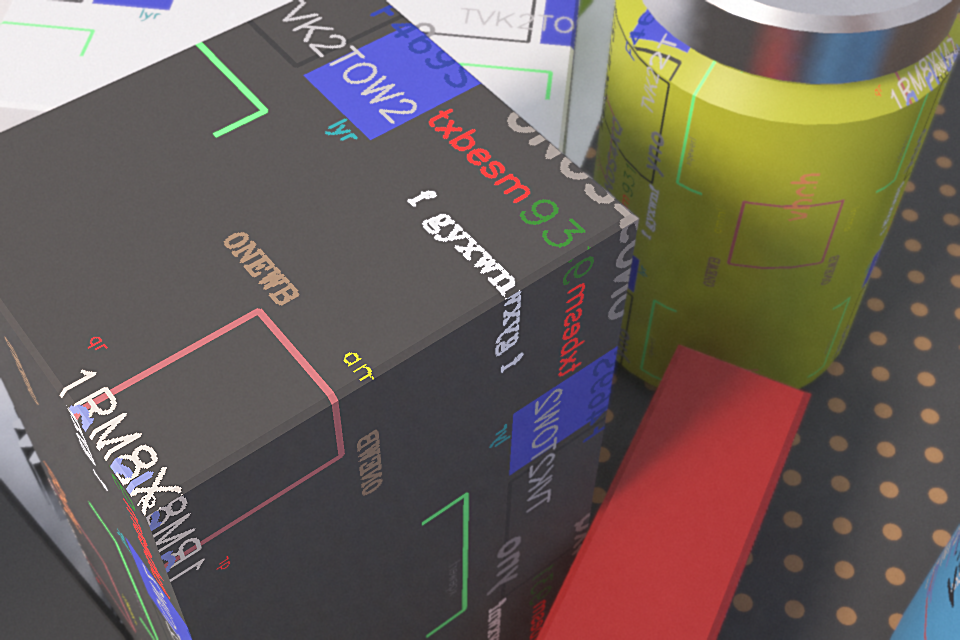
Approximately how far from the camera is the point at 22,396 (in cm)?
19.1

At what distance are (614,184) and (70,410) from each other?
0.144m

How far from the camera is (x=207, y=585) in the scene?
159 millimetres

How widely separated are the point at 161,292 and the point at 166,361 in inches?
0.43

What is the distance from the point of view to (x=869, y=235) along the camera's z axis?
0.848 feet

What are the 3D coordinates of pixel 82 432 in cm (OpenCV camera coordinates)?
(-4.6, 1.3, 15.0)

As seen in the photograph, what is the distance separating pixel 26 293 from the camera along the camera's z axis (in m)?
0.159

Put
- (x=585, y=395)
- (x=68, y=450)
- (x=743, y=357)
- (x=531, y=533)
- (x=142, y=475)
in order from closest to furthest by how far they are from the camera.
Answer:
(x=142, y=475) → (x=68, y=450) → (x=585, y=395) → (x=531, y=533) → (x=743, y=357)

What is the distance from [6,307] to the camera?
0.516ft

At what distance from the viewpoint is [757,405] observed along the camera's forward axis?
247 mm

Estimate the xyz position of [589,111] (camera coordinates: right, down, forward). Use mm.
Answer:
(31, -58, 360)

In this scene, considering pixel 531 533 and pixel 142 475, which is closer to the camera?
pixel 142 475

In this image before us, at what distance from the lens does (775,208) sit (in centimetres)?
24.2

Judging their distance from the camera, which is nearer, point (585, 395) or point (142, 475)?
point (142, 475)

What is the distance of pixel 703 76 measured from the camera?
22.8 centimetres

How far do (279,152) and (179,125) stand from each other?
1.5 centimetres

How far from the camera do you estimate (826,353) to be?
290mm

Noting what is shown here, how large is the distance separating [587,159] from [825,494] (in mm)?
114

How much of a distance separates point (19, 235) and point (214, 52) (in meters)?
0.041

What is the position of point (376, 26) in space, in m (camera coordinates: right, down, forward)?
(-0.015, -0.044, 0.191)

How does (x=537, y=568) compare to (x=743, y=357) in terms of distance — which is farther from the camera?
(x=743, y=357)

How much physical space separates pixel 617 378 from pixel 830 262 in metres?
0.065

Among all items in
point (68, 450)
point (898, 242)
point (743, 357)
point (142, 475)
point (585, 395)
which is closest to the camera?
point (142, 475)
